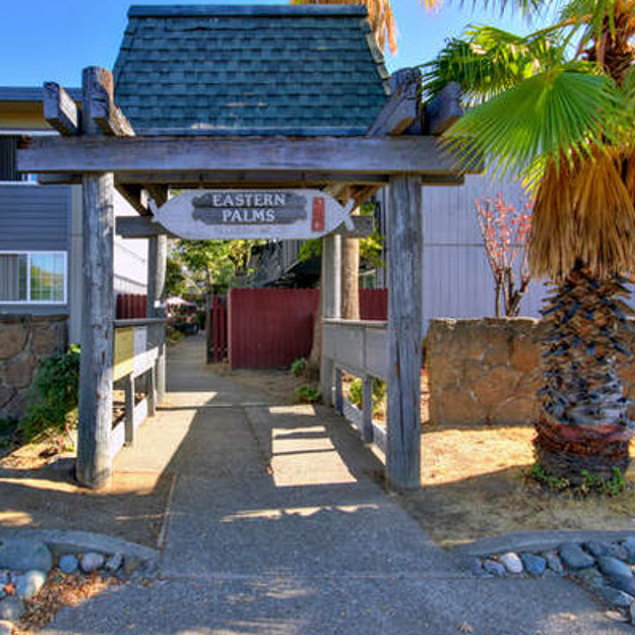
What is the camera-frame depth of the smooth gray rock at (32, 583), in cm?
311.5
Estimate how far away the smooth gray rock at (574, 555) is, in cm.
338.6
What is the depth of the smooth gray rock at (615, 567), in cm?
328.8
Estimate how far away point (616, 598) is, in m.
3.020
